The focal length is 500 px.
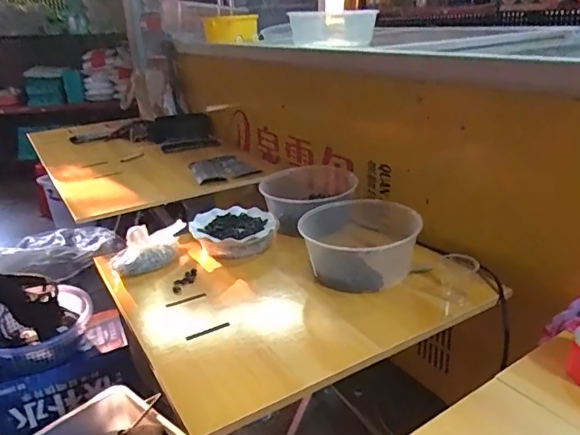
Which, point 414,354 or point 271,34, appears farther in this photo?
point 271,34

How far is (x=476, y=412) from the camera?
0.555 meters

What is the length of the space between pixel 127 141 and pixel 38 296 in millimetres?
889

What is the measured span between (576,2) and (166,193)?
1.910 meters

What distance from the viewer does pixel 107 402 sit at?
0.923 meters

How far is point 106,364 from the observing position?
1320 millimetres

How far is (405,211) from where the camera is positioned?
3.269 feet

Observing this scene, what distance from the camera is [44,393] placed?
124.8cm

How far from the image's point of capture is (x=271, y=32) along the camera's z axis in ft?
6.918

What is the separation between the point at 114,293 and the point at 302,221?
0.406 m

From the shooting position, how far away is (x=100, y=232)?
2.188 metres

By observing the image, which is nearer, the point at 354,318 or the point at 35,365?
the point at 354,318

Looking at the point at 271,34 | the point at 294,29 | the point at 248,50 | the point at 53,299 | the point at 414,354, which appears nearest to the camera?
the point at 414,354

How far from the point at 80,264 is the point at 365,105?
1172 mm

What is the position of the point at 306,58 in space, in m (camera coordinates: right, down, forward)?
(0.050, -0.475, 1.491)

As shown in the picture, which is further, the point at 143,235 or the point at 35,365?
the point at 35,365

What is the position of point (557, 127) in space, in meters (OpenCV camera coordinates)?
(0.534, -0.181, 0.996)

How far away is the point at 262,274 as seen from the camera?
3.497ft

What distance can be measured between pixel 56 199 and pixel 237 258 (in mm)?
1626

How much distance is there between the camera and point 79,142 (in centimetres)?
211.9

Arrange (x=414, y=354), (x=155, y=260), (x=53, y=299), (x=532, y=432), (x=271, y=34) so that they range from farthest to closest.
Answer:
1. (x=271, y=34)
2. (x=53, y=299)
3. (x=414, y=354)
4. (x=155, y=260)
5. (x=532, y=432)

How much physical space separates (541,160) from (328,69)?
2.215ft

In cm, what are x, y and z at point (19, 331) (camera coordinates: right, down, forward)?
(-72.5, 30.6, 133.9)
